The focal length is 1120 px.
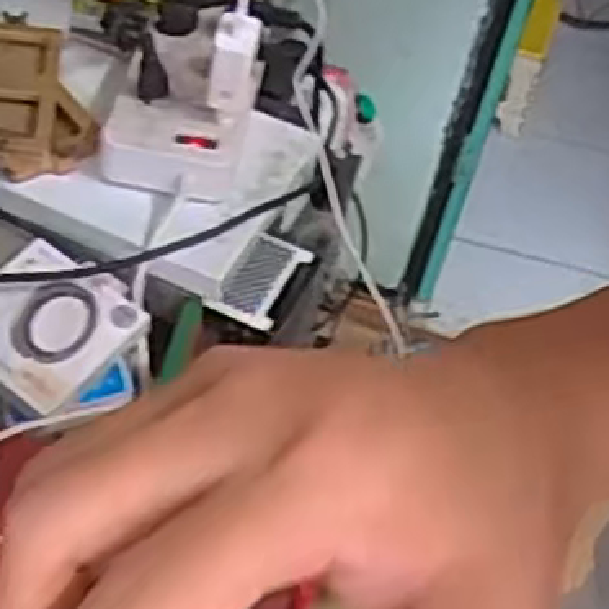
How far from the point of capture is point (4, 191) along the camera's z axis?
81.6 cm

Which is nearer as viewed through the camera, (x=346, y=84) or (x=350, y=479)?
(x=350, y=479)

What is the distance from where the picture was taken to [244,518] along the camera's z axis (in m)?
0.237

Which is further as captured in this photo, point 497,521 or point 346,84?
point 346,84

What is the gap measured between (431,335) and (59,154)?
1274mm

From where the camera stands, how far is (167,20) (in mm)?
908

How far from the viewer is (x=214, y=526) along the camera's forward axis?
0.237 meters

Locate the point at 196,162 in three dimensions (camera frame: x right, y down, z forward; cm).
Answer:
(-7.9, -10.4, 80.9)

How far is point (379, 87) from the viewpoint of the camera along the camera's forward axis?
1.589 m

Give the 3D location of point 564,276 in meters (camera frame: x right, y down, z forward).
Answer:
(0.492, -0.057, 2.198)

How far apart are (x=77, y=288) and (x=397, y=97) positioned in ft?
3.069

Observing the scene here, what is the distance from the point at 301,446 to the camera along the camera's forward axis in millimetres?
241

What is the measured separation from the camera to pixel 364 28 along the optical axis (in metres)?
1.458

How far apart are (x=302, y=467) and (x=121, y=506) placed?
1.67 inches

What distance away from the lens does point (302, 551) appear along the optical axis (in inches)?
9.43

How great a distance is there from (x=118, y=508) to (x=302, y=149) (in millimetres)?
677

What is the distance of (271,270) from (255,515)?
64.6 cm

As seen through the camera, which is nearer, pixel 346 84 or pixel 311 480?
pixel 311 480

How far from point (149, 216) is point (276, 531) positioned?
2.035ft

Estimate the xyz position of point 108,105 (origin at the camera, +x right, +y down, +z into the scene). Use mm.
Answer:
(-153, -155, 856)

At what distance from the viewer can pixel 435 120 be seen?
1.673 meters
